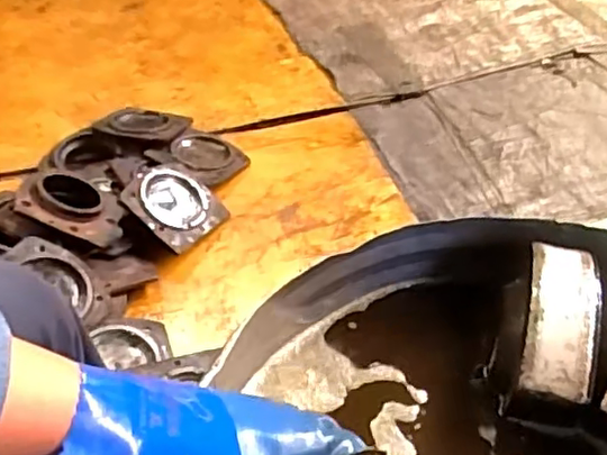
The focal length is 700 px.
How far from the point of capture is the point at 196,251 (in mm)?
1161

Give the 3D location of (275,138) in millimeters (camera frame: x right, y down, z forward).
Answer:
(-54, -176, 1388)

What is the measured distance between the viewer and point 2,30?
1.781 metres

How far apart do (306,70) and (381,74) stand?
0.171m

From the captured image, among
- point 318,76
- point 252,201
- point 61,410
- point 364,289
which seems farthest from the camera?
point 318,76

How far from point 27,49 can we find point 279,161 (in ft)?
2.551

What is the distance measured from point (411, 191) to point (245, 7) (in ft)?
2.700

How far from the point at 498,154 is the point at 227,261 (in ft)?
1.914

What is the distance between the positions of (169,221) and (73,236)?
17.2 centimetres

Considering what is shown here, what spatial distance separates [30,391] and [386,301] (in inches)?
15.17

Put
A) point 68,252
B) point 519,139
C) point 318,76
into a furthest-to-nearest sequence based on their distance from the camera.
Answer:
point 318,76 → point 519,139 → point 68,252

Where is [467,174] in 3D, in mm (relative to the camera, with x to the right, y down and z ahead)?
(310, -100, 1314)

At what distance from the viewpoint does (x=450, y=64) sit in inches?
62.45

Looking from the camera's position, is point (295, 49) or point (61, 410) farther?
point (295, 49)

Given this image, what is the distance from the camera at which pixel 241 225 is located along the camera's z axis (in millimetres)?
1212

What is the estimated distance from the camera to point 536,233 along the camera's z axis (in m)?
0.664

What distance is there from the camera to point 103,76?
5.072ft

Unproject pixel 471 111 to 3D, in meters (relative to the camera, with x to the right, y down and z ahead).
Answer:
(0.354, -0.243, 1.460)

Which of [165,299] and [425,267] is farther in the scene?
[165,299]

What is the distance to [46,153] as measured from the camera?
1.339 meters

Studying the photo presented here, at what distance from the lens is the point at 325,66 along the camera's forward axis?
1.589 meters

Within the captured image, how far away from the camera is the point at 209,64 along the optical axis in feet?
5.299

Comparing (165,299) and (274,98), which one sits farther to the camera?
(274,98)
